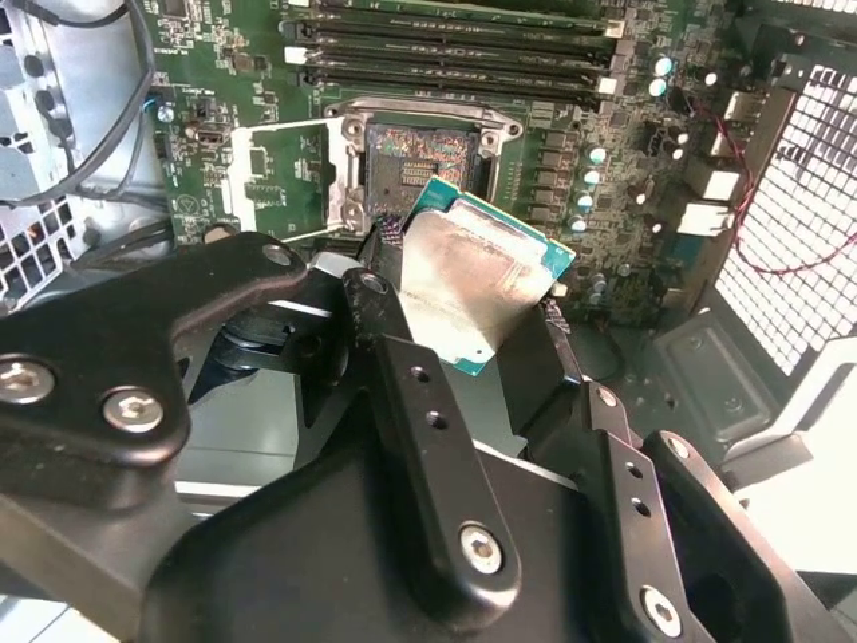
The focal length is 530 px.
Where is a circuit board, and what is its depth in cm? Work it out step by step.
Location: (311, 114)
Opposite edges: (162, 162), (686, 162)
Size in pixels = 686 − 162 = 524 px
True size ≈ 28.4 cm
Depth = focal length × true size / size in pixels = 530 × 28.4 / 524 = 28.7 cm
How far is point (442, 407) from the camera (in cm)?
8.2
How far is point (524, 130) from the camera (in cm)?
27.6
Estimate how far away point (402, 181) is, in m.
0.29
